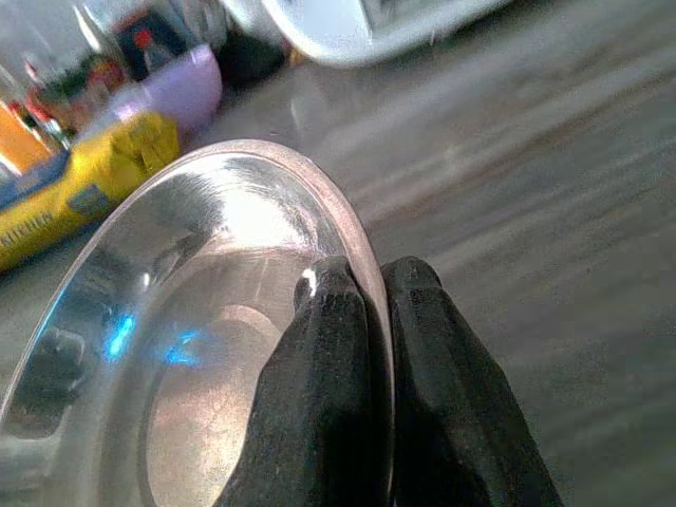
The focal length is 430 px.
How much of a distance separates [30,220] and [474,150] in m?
0.402

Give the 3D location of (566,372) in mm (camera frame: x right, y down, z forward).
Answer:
(62, 34, 119)

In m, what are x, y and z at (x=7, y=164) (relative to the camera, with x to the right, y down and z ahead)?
(-0.419, -0.107, 0.541)

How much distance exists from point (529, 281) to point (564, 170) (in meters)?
0.058

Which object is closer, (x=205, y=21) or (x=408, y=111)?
(x=408, y=111)

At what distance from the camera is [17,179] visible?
451 mm

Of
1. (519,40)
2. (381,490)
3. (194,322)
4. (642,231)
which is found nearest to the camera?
(381,490)

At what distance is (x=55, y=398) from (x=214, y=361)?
70 millimetres

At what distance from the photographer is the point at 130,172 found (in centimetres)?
39.0

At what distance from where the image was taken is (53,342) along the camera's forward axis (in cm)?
17.1

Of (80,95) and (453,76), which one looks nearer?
(453,76)

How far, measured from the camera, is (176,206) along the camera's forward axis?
0.166 metres

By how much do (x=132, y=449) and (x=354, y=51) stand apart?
0.306m

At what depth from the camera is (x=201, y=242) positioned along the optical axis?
177mm

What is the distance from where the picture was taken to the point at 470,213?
183 mm

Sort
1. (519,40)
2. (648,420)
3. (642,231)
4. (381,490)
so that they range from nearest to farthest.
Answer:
1. (381,490)
2. (648,420)
3. (642,231)
4. (519,40)

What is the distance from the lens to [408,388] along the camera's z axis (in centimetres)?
6.4

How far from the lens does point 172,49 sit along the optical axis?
57.3cm

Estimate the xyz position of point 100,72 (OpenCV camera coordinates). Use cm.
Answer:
(-30.9, -22.8, 55.2)

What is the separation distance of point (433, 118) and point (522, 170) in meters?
0.086

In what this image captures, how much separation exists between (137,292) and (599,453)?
0.561 feet

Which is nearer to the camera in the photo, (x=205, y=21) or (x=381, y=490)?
(x=381, y=490)

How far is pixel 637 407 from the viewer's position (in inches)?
4.16
